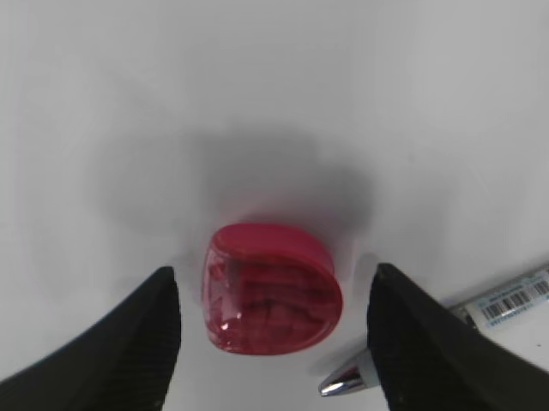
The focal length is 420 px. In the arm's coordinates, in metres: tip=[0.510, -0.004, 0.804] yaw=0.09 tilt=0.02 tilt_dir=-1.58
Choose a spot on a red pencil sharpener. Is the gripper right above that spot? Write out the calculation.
Red pencil sharpener: at (270, 288)
Going straight down, the gripper lands at: (272, 277)
Offset right in the picture ≈ 0.000 m
Offset up in the picture ≈ -0.002 m
Picture right, in the arm's axes = (cos(yaw), sin(yaw)) = (cos(0.09), sin(0.09)) = (0.996, 0.090)
Picture up, in the arm's axes = (-sin(yaw), cos(yaw)) = (-0.090, 0.996)
Move = offset right * picture right + offset up * picture up = 0.000 * (0.996, 0.090) + (-0.002) * (-0.090, 0.996) = (0.000, -0.002) m
Target = tip + move = (0.510, -0.004) + (0.000, -0.002) = (0.510, -0.006) m
Distance to move = sqrt(0.000^2 + (-0.002)^2) = 0.002 m
Lined up (within 0.02 m)? 0.002 < 0.02, so yes
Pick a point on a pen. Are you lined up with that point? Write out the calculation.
Pen: at (343, 378)
Going straight down, the gripper lands at: (272, 277)
Offset right in the picture ≈ 0.024 m
Offset up in the picture ≈ -0.044 m
Picture right, in the arm's axes = (cos(yaw), sin(yaw)) = (cos(0.09), sin(0.09)) = (0.996, 0.090)
Picture up, in the arm's axes = (-sin(yaw), cos(yaw)) = (-0.090, 0.996)
Move = offset right * picture right + offset up * picture up = 0.024 * (0.996, 0.090) + (-0.044) * (-0.090, 0.996) = (0.028, -0.042) m
Target = tip + move = (0.510, -0.004) + (0.028, -0.042) = (0.538, -0.046) m
Distance to move = sqrt(0.028^2 + (-0.042)^2) = 0.050 m
Lined up (within 0.02 m)? 0.050 >= 0.02, so no
